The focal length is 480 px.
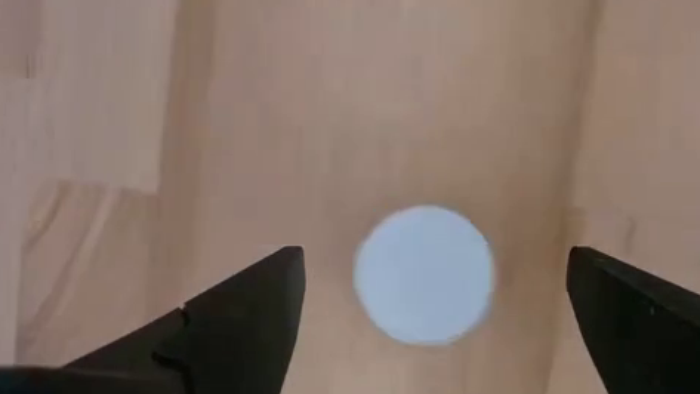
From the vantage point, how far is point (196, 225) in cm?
16.4

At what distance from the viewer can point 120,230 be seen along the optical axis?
6.60 inches

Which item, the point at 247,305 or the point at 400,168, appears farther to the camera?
the point at 400,168

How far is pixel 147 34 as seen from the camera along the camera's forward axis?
0.523 feet

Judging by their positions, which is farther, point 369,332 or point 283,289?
point 369,332

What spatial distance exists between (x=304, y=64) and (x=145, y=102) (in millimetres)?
54

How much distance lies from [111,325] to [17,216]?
1.91 inches

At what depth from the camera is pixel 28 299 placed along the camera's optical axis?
17.5 centimetres

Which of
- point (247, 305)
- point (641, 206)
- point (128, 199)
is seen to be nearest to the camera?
point (247, 305)

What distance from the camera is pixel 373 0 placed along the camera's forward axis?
148 mm

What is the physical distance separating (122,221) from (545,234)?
140 mm

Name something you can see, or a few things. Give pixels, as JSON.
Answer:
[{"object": "flat white disc", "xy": [425, 276]}]

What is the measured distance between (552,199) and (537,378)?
0.196 feet

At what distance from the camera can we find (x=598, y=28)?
14.0 cm

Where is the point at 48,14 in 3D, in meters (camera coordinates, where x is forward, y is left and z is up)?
(0.163, 0.098, 0.060)

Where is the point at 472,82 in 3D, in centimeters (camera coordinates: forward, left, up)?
(14.7, -3.9, 3.6)

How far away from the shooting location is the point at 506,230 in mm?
150

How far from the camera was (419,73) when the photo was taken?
0.488ft
